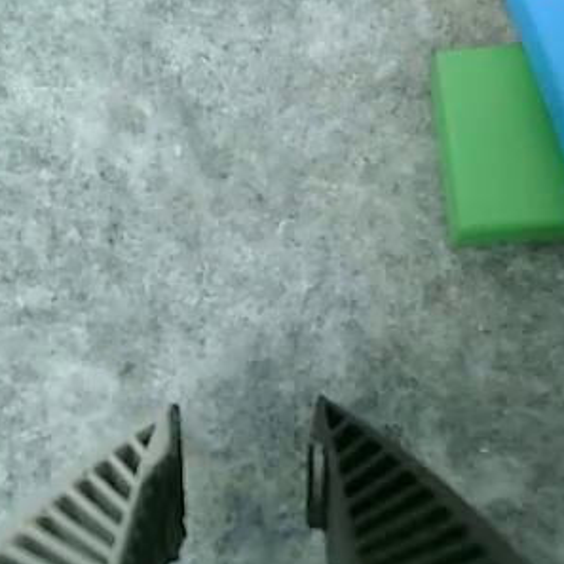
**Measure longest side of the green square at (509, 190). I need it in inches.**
1.3 inches.

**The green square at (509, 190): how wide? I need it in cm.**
1.8 centimetres.

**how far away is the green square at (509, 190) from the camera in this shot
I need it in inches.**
5.5 inches.

